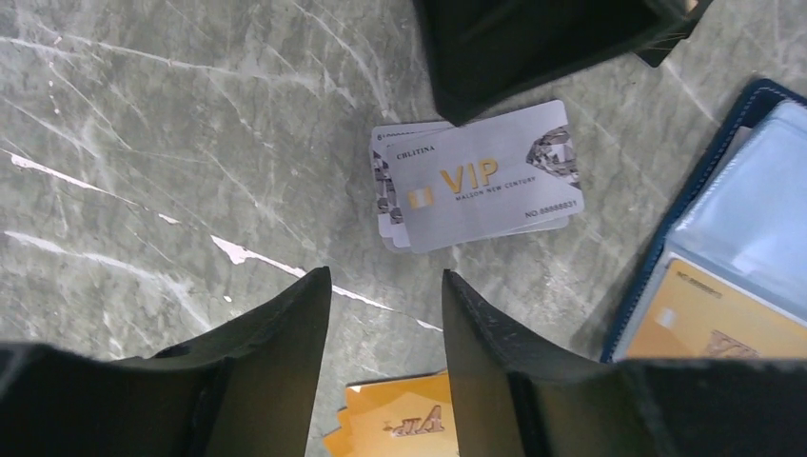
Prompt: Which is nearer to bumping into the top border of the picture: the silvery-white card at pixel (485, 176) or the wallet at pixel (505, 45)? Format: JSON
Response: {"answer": "the wallet"}

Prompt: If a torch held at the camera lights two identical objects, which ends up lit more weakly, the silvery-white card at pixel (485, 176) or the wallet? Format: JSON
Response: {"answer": "the silvery-white card"}

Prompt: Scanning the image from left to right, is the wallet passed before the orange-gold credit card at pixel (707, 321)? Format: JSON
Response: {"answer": "yes"}

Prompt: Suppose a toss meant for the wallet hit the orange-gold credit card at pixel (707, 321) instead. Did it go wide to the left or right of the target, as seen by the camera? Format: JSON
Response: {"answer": "right"}

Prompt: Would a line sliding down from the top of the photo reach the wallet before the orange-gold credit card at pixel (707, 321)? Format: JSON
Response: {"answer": "yes"}

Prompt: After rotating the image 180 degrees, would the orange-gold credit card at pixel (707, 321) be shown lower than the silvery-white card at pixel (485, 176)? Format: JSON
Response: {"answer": "no"}

